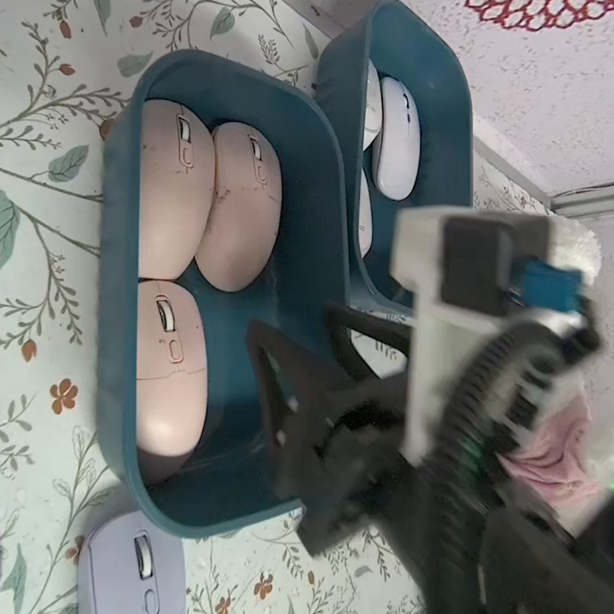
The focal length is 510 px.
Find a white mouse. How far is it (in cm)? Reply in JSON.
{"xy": [396, 152], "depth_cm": 48.1}
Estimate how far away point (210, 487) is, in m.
0.315
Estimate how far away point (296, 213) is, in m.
0.386
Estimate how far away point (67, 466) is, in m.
0.281
